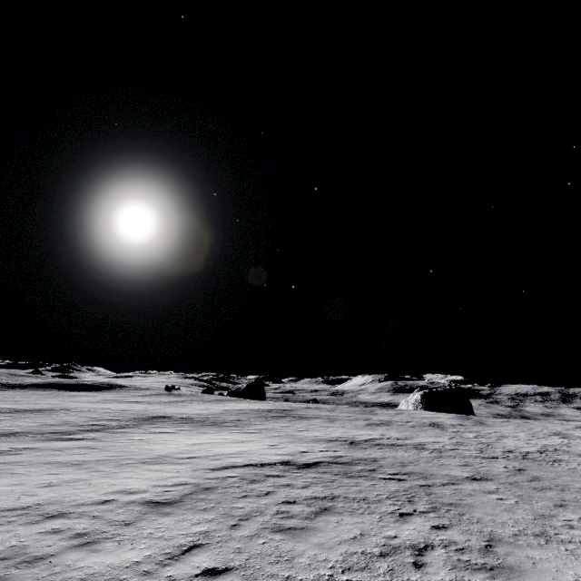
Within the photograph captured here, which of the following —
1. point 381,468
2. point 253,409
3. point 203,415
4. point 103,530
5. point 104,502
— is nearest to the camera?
point 103,530

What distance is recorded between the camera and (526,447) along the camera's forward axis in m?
22.3

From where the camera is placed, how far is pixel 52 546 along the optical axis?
231 inches

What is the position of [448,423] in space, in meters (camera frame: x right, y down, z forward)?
(20.59, 17.28, 37.75)

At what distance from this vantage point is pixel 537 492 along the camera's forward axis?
36.6 feet

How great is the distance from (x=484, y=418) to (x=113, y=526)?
5202 centimetres

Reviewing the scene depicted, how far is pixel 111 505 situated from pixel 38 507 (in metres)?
1.78

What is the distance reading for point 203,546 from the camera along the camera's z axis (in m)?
6.11

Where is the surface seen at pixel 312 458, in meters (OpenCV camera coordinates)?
(1.16, 8.80, 15.18)

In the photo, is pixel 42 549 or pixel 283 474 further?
pixel 283 474

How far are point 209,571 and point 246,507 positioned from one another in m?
3.32

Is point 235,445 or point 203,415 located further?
point 203,415

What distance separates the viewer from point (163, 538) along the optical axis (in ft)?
20.8

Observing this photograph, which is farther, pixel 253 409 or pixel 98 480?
pixel 253 409

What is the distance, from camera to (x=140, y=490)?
939cm

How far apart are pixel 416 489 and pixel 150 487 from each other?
30.9 ft

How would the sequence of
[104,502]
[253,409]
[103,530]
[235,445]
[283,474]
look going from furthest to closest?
1. [253,409]
2. [235,445]
3. [283,474]
4. [104,502]
5. [103,530]

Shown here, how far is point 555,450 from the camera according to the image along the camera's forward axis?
69.5 feet

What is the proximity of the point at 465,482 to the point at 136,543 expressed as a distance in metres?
12.3

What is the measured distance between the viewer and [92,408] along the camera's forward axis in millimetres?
35938

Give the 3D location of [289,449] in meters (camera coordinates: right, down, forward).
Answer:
(-0.08, 9.52, 17.36)

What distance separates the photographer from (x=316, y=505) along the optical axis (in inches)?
344

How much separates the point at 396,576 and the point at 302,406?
5282 cm
